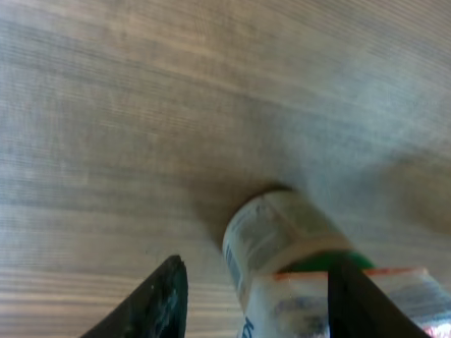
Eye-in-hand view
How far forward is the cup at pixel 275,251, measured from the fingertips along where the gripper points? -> I'd say 4.7 cm.
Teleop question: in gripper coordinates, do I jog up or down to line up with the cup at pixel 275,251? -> Shift down.
